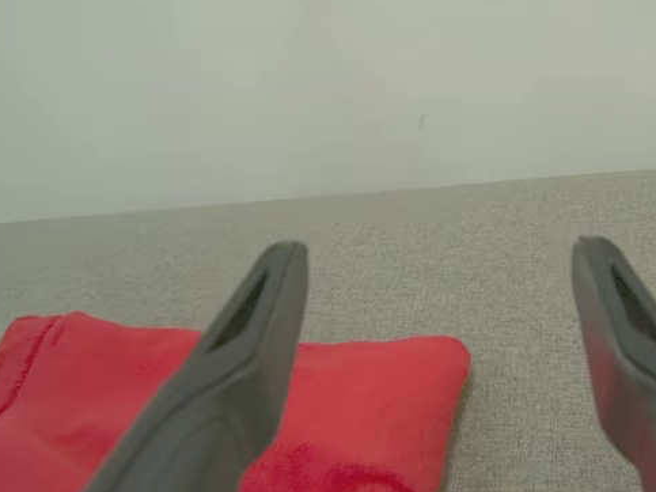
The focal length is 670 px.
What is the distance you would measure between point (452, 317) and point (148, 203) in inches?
21.94

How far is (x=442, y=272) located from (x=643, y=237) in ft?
0.38

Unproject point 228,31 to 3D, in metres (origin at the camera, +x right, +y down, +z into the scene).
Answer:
(-0.094, -0.211, 0.684)

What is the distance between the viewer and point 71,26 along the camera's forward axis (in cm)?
73.6

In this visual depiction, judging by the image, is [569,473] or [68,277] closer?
[569,473]

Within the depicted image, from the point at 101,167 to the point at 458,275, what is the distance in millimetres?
559

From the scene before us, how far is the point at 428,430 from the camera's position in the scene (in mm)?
239

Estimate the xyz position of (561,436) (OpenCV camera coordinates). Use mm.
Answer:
(88, 73, 243)

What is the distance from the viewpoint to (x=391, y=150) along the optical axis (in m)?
0.69

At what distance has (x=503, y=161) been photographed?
0.65 m

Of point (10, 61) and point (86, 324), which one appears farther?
point (10, 61)

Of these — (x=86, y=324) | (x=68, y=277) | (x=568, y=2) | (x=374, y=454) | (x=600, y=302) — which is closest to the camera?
(x=600, y=302)

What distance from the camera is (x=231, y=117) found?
72.8 centimetres

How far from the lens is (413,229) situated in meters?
0.43

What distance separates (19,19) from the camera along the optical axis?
75.1 cm

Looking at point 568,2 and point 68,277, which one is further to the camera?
point 568,2

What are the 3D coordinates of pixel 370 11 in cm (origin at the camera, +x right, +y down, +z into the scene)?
(4.0, -22.1, 62.9)

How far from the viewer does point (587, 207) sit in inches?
15.81

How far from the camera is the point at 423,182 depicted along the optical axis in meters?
0.69

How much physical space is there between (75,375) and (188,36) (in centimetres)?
46.8

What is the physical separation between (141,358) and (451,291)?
150mm

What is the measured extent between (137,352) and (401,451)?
14.0 centimetres

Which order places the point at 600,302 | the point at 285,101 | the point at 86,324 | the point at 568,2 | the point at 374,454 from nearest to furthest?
1. the point at 600,302
2. the point at 374,454
3. the point at 86,324
4. the point at 568,2
5. the point at 285,101
